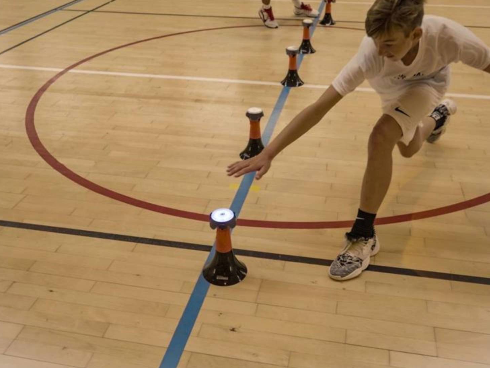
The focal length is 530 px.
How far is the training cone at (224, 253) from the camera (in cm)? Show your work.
Edge pixels: (231, 210), (221, 286)
Physical size ≈ 37.9 cm
Size in pixels = √((231 - 221)² + (286 - 210)²) = 77 px
Depth = focal length × physical size / size in pixels = 530 × 37.9 / 77 = 260.9 cm
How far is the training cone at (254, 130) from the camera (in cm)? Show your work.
Edge pixels: (258, 107), (250, 158)
Physical size ≈ 36.3 cm
Size in pixels = √((258 - 250)² + (158 - 107)²) = 52 px
Depth = focal length × physical size / size in pixels = 530 × 36.3 / 52 = 370.0 cm
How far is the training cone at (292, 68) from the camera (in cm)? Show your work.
Edge pixels: (287, 47), (293, 87)
Physical size ≈ 38.1 cm
Size in pixels = √((293 - 287)² + (87 - 47)²) = 40 px
Depth = focal length × physical size / size in pixels = 530 × 38.1 / 40 = 504.8 cm
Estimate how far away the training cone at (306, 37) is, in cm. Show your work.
Edge pixels: (305, 18), (308, 54)
Physical size ≈ 40.1 cm
Size in pixels = √((308 - 305)² + (54 - 18)²) = 36 px
Depth = focal length × physical size / size in pixels = 530 × 40.1 / 36 = 590.4 cm
